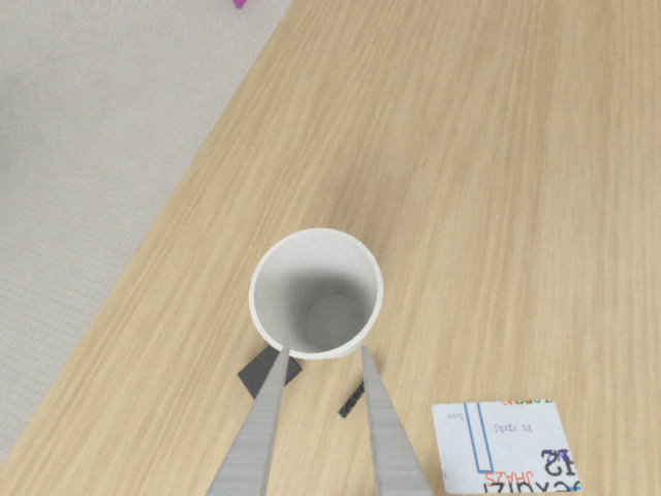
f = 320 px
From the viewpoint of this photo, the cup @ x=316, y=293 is 27.1 cm away.
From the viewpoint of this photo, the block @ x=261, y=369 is 25.2 cm away.
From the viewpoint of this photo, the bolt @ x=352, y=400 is 23.8 cm away.
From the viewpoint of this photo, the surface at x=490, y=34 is 40.4 cm away.
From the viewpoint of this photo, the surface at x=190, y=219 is 34.4 cm away.
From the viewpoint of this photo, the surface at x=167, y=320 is 29.8 cm away.
